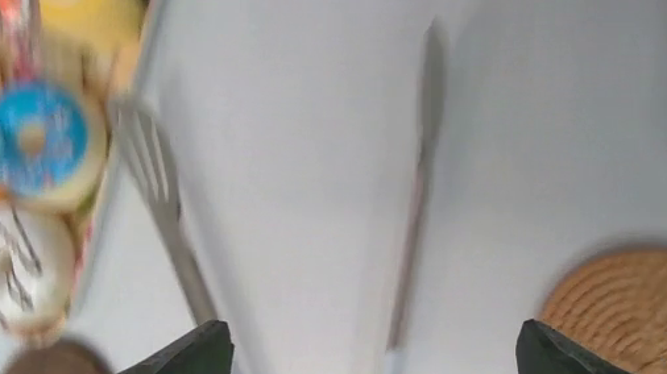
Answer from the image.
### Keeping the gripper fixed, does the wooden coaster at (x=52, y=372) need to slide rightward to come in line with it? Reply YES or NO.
YES

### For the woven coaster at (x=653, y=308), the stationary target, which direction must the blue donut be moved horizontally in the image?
right

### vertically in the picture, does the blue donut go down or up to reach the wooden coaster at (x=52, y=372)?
down

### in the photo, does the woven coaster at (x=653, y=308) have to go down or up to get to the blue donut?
up

